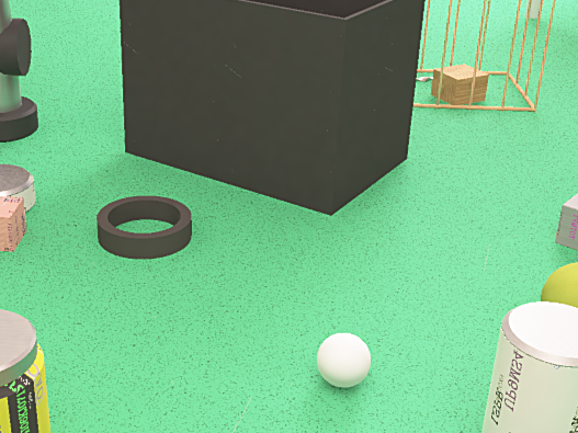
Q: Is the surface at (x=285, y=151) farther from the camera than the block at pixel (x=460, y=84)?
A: Nope
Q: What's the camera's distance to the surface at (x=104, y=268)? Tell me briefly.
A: It's roughly 33.9 inches from the lens.
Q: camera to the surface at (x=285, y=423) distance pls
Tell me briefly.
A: Approximately 26.4 inches.
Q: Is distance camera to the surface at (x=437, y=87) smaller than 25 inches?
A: Nope
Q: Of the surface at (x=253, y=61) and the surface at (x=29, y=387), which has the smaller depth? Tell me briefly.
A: The surface at (x=29, y=387), I think.
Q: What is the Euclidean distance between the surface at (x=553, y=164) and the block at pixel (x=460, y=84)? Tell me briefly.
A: Straight line: 9.1 inches.
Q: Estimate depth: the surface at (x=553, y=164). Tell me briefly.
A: That's 45.0 inches.
